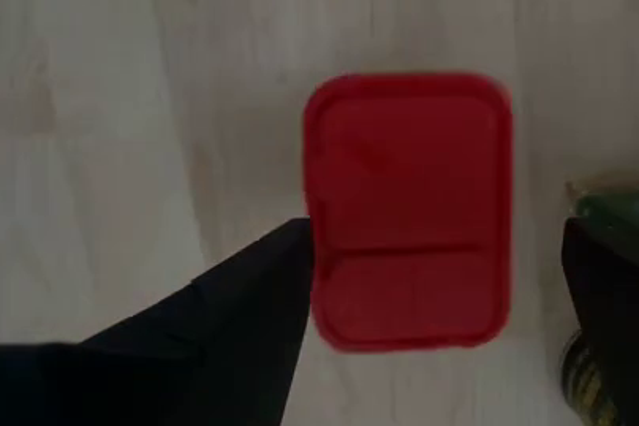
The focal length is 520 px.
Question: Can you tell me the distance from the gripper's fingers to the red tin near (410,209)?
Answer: Roughly 10 millimeters

